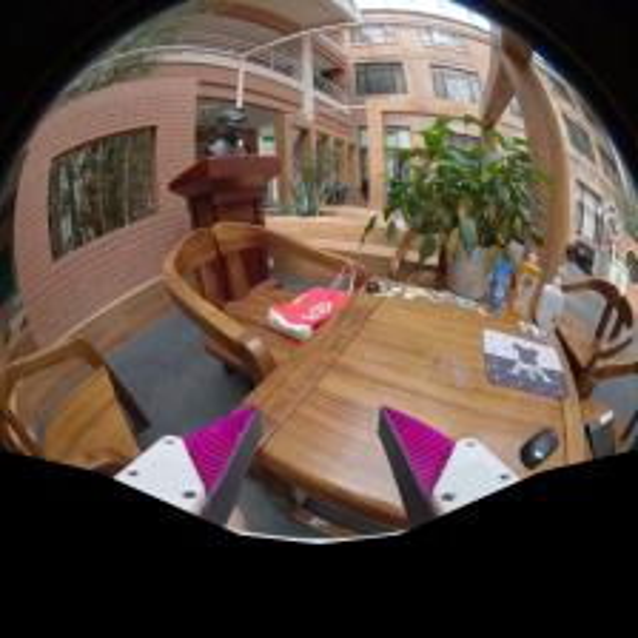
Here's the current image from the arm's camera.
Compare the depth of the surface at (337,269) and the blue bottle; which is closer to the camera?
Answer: blue bottle
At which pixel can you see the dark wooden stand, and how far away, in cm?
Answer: (223,195), 134.6cm
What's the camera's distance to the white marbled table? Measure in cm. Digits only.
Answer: no white marbled table in view
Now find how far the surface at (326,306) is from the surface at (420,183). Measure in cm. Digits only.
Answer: 79.3
